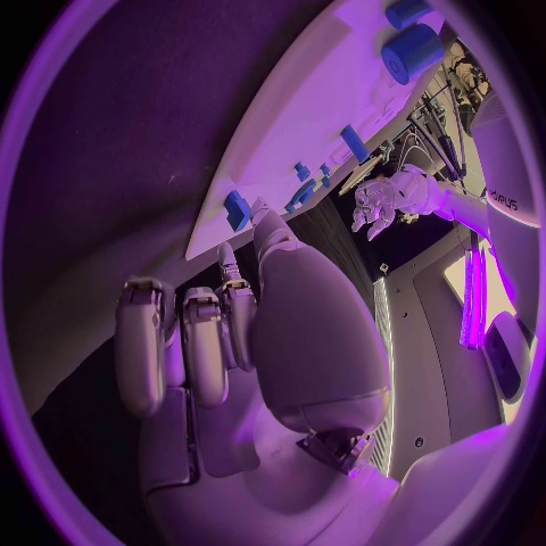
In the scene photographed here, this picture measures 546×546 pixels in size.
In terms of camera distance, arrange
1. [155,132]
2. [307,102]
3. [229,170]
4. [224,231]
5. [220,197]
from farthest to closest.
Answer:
[224,231], [220,197], [229,170], [307,102], [155,132]

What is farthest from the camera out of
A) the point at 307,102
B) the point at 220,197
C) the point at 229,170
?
the point at 220,197

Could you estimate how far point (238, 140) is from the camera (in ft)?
0.28

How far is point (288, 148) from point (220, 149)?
52mm

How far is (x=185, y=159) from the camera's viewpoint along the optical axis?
0.08 meters

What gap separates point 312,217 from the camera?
159.4cm

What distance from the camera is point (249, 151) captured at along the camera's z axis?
0.09 meters

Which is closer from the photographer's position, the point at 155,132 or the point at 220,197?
the point at 155,132

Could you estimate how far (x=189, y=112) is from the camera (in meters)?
0.05

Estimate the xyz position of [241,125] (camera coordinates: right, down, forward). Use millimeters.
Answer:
(-17, -75, 80)

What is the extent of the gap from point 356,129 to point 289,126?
199mm

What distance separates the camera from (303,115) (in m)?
0.08

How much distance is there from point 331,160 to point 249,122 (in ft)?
0.81

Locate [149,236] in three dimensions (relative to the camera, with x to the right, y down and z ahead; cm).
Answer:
(-9.4, -2.3, 9.8)

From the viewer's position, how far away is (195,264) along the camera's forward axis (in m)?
0.22

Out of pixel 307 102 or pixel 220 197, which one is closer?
pixel 307 102

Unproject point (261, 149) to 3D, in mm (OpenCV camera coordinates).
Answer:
(-5, -63, 86)

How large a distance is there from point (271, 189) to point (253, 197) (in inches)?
1.25

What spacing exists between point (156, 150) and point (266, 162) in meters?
0.07

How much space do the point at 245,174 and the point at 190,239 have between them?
91 millimetres

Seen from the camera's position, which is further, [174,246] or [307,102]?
[174,246]

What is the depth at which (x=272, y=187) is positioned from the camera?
0.595ft

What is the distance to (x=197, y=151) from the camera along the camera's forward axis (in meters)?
0.08
